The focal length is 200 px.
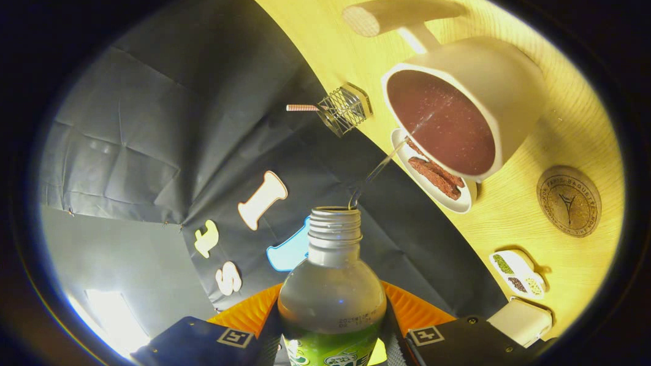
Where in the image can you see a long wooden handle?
[394,15]

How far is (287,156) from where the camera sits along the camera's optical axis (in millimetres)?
851

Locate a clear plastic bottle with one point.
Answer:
(332, 293)

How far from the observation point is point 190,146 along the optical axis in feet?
2.569

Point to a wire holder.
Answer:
(344, 108)

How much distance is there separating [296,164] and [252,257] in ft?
1.632

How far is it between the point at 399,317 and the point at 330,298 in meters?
0.039

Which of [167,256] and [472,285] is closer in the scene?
[472,285]

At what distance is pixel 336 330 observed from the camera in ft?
0.239

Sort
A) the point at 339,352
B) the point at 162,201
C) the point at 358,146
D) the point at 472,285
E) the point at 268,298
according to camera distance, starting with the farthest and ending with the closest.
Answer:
the point at 162,201 → the point at 358,146 → the point at 472,285 → the point at 268,298 → the point at 339,352

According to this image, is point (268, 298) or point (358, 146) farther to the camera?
point (358, 146)

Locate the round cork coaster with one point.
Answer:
[569, 200]

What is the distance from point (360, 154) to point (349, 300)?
2.129 ft

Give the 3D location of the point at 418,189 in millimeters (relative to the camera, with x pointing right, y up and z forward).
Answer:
(285, -18, 568)

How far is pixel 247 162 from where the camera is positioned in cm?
95.5

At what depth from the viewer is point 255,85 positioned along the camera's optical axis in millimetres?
696

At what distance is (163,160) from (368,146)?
949 mm

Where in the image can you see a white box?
[523,321]

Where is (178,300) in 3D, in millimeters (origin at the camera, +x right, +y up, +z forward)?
(-1078, -908, 895)

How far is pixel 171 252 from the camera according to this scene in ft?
3.504

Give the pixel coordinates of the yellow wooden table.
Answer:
(517,220)

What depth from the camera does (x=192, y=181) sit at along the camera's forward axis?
93.9 cm

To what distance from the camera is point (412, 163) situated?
1.251 ft
